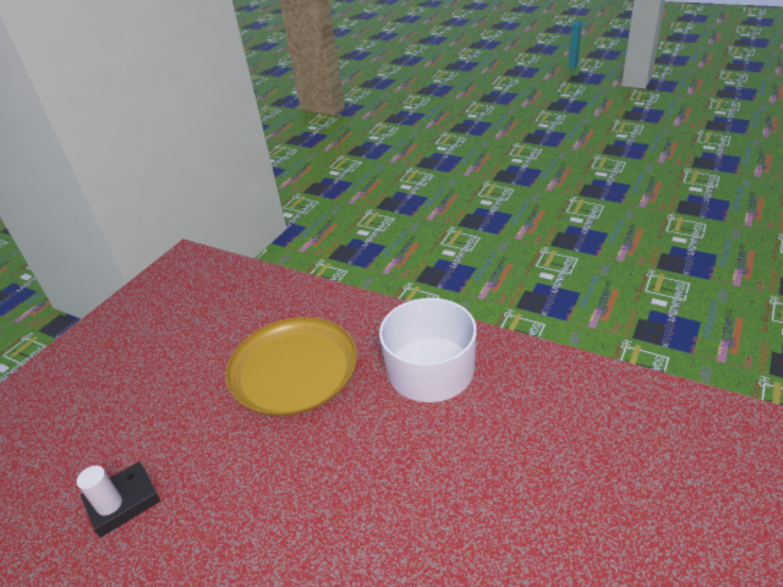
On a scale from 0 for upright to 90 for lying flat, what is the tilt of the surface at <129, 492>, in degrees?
90

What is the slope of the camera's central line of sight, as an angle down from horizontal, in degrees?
40

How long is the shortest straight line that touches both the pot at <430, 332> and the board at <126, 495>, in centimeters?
28.0

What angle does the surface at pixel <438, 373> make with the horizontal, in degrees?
88

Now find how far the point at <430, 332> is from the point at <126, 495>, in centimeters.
39.0

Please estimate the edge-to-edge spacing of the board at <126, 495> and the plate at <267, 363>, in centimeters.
12.0

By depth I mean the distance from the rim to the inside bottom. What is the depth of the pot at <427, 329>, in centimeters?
6.3

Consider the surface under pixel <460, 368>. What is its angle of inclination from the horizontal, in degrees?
87

